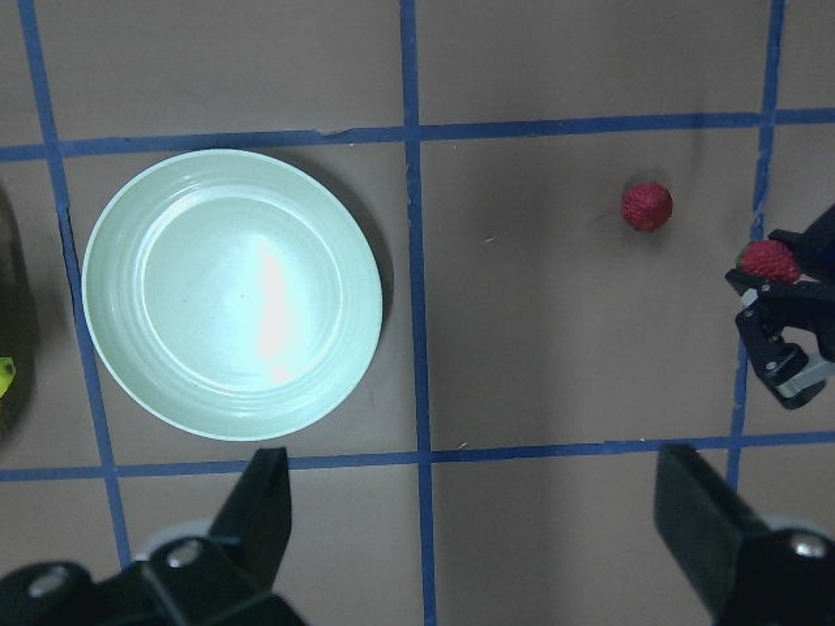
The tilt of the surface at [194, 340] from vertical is 87°.
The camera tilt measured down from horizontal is 75°.
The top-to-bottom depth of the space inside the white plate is 1.8 centimeters.
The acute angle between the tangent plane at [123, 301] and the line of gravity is 68°.
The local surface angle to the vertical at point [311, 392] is 68°.
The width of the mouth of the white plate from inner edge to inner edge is 19.0 centimeters.
